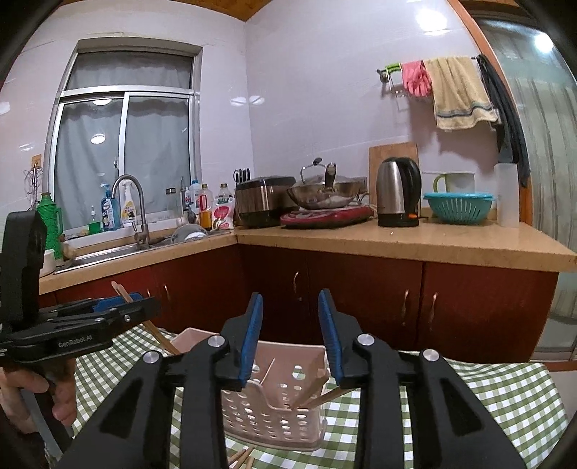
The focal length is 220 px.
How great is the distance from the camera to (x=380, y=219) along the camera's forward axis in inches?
27.64

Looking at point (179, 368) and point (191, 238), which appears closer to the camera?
point (179, 368)

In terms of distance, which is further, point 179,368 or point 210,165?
point 210,165

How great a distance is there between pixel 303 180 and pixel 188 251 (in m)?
0.50

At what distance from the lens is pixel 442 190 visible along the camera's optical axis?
0.66 m

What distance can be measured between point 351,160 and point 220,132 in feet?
3.16

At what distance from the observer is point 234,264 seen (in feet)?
3.02

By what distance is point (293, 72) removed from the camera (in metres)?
1.19

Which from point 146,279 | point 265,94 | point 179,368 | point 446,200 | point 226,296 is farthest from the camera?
point 265,94

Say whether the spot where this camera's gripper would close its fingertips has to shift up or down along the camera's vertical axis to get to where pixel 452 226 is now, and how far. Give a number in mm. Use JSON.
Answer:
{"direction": "up", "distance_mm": 91}

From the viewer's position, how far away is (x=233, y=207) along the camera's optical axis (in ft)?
3.89

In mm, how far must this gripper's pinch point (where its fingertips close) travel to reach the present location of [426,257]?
409

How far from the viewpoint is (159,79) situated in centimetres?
115.8

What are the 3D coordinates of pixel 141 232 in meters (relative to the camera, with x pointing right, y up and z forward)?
(-0.780, 0.057, 0.979)

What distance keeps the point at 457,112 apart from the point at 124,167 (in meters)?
1.84

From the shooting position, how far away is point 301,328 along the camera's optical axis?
75.7 cm

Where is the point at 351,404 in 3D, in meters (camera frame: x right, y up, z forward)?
(0.092, -0.241, 0.258)

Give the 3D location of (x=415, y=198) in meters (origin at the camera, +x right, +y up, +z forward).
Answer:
(0.380, 0.138, 0.588)

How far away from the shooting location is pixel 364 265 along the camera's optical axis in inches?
21.33

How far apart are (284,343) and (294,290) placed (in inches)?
20.41

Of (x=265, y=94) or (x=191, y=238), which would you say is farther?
(x=265, y=94)

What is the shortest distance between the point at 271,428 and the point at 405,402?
20.2 cm

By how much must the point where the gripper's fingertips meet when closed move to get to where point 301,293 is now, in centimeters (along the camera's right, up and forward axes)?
(3.7, -12.9, 59.2)

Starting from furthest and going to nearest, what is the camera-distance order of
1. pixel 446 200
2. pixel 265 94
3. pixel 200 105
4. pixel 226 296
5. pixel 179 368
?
pixel 265 94
pixel 200 105
pixel 226 296
pixel 446 200
pixel 179 368

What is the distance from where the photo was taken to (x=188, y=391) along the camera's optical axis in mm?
57

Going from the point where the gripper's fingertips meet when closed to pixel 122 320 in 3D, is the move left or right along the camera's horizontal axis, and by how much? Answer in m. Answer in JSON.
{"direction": "left", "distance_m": 0.124}

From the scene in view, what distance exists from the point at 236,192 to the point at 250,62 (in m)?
1.41
